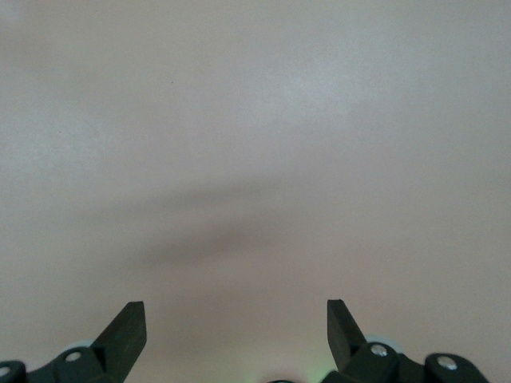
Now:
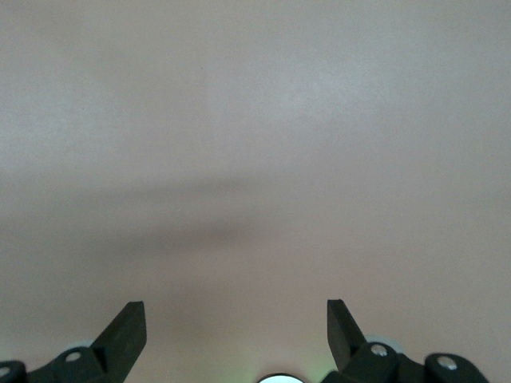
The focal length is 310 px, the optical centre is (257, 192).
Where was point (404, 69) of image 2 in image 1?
[374, 65]
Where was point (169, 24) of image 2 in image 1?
[137, 42]
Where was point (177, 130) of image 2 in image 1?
[154, 145]
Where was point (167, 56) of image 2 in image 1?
[137, 73]
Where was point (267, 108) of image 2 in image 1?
[241, 116]
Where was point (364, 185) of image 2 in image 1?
[345, 185]
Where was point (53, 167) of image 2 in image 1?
[36, 192]
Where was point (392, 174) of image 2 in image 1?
[372, 171]
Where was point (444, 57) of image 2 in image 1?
[413, 50]
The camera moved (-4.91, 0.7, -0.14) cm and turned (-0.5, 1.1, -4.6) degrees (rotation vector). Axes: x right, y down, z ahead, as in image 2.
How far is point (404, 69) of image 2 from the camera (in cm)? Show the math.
Match in image 1: (374, 65)
Lens distortion: small
Without the rotation = (374, 65) rotated by (0.5, -1.1, 4.6) degrees = (377, 72)
Parallax in x = 377 − 404 = -27 px
Pixels from centre = 377 − 257 = 120 px
Depth = (focal length × move right − pixels from centre × move ahead) ÷ parallax = (310 × (-4.91) − 120 × (-0.14)) ÷ (-27) = (-1522.1 − (-16.8)) ÷ (-27) = -1505.3 ÷ (-27) = 55.8 cm
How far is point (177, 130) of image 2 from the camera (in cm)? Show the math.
Match in image 1: (154, 145)
Lens distortion: small
Without the rotation = (154, 145) rotated by (0.5, -1.1, 4.6) degrees = (151, 133)
Parallax in x = 151 − 177 = -26 px
Pixels from centre = 151 − 257 = -106 px
Depth = (focal length × move right − pixels from centre × move ahead) ÷ parallax = (310 × (-4.91) − (-106) × (-0.14)) ÷ (-26) = (-1522.1 − 14.84) ÷ (-26) = -1536.94 ÷ (-26) = 59.1 cm
